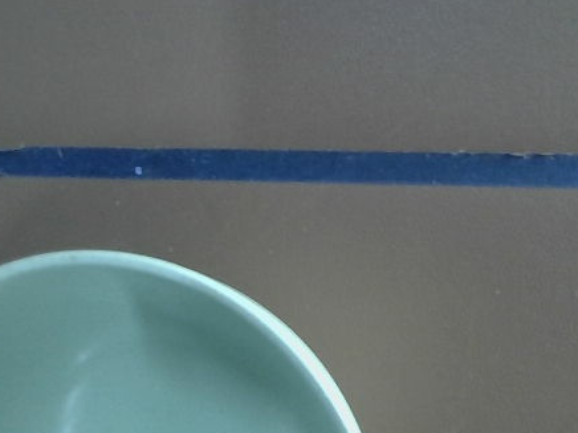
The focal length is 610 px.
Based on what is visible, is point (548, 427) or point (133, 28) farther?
point (133, 28)

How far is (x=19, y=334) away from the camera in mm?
177

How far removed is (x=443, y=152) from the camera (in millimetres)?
183

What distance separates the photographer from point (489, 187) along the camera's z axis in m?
0.181

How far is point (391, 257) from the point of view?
18.5 cm

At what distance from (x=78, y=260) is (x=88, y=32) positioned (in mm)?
78

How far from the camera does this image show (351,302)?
0.187 m

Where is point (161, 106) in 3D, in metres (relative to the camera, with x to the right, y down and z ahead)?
(-0.041, -0.035, 0.197)

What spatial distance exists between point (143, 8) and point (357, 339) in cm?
12.5

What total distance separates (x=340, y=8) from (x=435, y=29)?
30mm

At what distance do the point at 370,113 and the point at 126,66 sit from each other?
0.262ft

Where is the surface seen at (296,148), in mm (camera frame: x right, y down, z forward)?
(2, -21, 190)

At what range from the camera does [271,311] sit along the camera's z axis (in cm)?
19.1

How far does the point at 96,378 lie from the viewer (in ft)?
0.612

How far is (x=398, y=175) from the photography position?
0.607ft

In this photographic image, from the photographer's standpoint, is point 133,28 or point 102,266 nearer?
point 102,266

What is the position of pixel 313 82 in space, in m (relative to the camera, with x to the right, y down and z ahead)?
(0.008, -0.042, 0.189)

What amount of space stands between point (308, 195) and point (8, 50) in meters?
0.111

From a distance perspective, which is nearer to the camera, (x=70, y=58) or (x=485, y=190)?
(x=485, y=190)

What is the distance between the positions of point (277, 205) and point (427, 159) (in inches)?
1.90

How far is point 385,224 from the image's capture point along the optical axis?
7.30 inches
